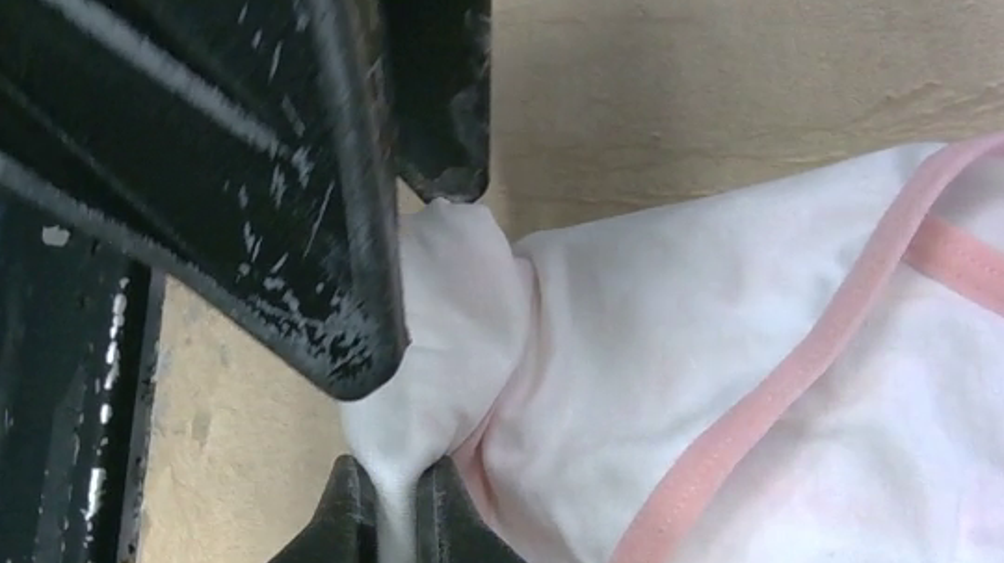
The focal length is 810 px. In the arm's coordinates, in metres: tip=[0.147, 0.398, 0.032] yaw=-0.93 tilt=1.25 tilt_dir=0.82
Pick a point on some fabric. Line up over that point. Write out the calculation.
Fabric: pixel (779, 430)
Where the gripper would land: (400, 471)
Error right in the image: about 0.064 m
Error up in the image: about 0.005 m
Image right, in the arm's axes = (cos(yaw), sin(yaw)) = (cos(-0.93), sin(-0.93)) = (0.598, -0.802)
Image up, in the arm's axes = (-sin(yaw), cos(yaw)) = (0.802, 0.598)
Move = error right * image right + error up * image up = 0.064 * (0.598, -0.802) + 0.005 * (0.802, 0.598) = (0.042, -0.048) m
New position = tip + move = (0.147, 0.398) + (0.042, -0.048) = (0.189, 0.350) m
Length of the move = sqrt(0.042^2 + (-0.048)^2) = 0.064 m
Lined up already (within 0.02 m)? 0.064 >= 0.02, so no
